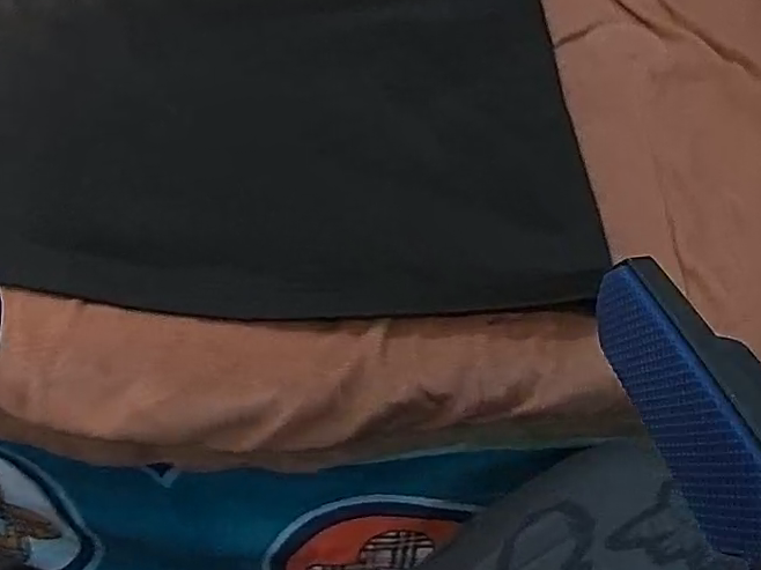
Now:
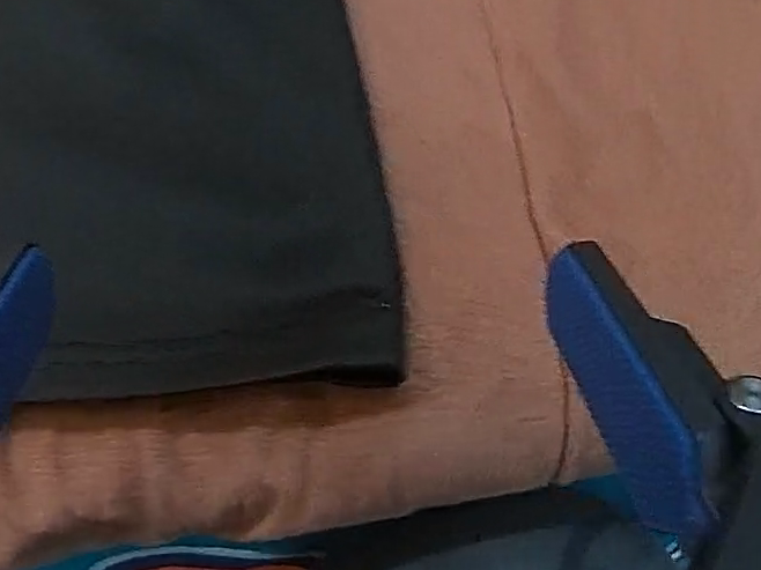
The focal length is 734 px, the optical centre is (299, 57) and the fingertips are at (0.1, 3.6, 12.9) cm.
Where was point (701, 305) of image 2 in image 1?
[757, 326]
